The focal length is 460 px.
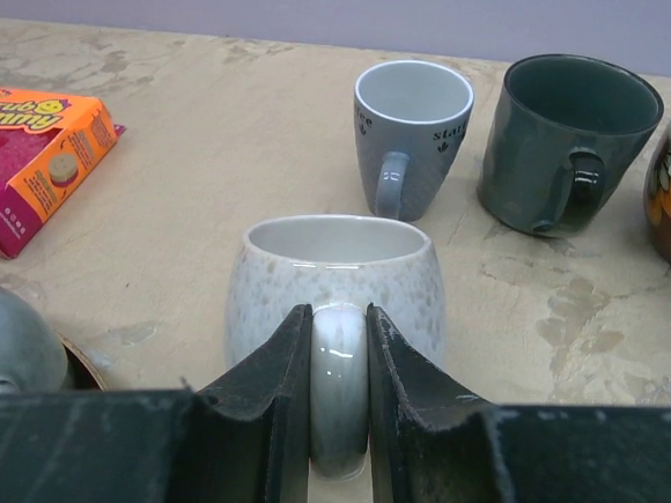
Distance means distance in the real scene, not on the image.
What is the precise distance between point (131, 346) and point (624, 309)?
0.29 meters

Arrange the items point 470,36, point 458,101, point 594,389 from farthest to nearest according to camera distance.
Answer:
point 470,36, point 458,101, point 594,389

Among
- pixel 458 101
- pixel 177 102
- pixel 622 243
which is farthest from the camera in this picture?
pixel 177 102

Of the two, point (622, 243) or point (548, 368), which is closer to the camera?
point (548, 368)

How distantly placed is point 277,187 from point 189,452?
0.32 meters

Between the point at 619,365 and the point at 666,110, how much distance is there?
0.30 m

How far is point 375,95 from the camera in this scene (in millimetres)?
282

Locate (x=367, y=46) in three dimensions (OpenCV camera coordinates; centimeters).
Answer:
(3.4, -22.0, 49.3)

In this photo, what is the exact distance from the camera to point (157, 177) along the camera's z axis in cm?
34.9

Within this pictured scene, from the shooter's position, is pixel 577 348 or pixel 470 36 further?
pixel 470 36

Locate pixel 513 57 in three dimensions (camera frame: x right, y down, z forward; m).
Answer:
(0.185, -0.202, 0.471)

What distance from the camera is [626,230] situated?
0.31m

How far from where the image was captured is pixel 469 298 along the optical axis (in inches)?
10.78

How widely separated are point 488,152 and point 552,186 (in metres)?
0.05

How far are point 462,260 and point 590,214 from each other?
82mm

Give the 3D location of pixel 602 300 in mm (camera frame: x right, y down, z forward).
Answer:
(163, 30, 273)

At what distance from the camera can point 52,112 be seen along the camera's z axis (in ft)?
1.10

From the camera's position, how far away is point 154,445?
0.03 m

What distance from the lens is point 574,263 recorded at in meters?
0.29

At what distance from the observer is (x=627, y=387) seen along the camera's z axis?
0.772 ft

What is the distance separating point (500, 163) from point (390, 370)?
234mm

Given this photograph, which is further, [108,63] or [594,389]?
[108,63]

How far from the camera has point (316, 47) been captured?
491 millimetres
